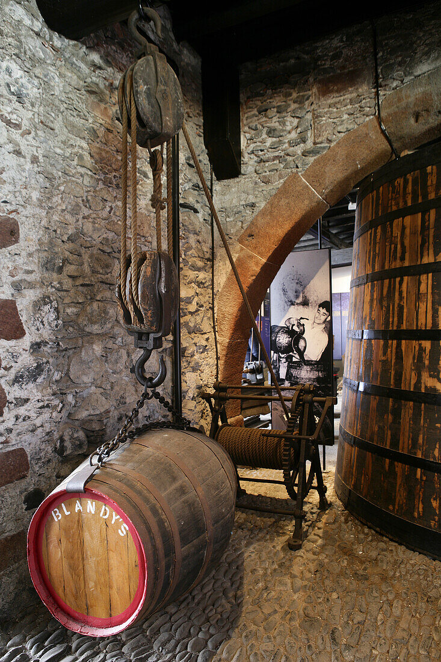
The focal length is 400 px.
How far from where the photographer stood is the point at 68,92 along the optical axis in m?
2.29

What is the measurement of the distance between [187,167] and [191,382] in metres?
1.70

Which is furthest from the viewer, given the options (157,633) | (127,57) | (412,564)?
(127,57)

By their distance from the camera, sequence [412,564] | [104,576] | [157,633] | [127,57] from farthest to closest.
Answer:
1. [127,57]
2. [412,564]
3. [157,633]
4. [104,576]

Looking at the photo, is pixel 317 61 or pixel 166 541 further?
pixel 317 61

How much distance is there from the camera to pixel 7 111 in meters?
1.96

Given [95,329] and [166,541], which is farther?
[95,329]

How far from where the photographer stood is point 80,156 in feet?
7.63

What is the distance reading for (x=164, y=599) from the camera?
1472 mm

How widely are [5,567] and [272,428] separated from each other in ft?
9.39

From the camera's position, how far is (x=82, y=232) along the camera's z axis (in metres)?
2.32

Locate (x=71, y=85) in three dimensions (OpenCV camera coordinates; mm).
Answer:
(-857, -1414, 2307)

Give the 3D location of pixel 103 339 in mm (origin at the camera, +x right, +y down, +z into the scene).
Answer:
(-705, 53, 2416)

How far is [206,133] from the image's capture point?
10.9 ft

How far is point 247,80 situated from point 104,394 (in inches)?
110

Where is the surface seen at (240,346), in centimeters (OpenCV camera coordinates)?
(18, 14, 352)

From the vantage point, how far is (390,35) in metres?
2.84

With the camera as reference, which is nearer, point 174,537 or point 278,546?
point 174,537

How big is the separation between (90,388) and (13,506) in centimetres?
70

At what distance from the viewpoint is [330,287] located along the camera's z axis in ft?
13.0

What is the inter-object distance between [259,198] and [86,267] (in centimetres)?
164

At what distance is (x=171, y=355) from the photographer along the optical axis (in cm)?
301

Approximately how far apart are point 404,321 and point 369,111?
1.68 meters
